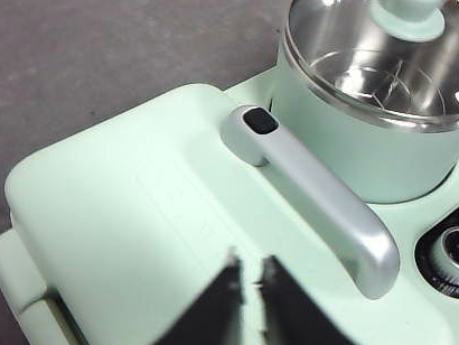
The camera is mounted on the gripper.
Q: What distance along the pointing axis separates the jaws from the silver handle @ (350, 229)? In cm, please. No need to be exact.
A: Something like 14 cm.
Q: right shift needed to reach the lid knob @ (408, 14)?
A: Yes
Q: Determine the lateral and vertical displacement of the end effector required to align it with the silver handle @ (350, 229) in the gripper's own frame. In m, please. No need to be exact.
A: The gripper should go 0.05 m to the right and 0.06 m down.
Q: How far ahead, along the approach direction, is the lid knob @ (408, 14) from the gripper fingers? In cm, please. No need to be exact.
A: Close to 22 cm.
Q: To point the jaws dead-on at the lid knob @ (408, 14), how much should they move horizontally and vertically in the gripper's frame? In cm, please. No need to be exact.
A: The in-plane displacement from the gripper axis to the lid knob @ (408, 14) amounts to 10 cm to the right and 4 cm up.
